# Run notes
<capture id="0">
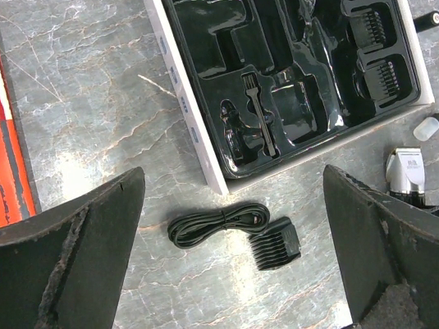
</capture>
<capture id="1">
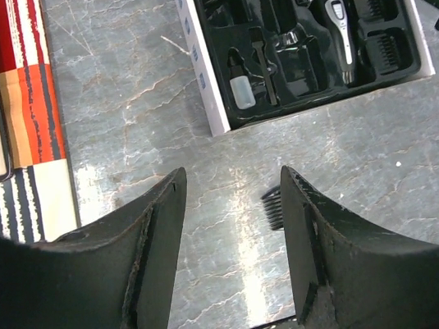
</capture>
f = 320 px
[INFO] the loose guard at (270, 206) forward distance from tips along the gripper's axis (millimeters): 89
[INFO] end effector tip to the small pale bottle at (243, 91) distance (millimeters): 179
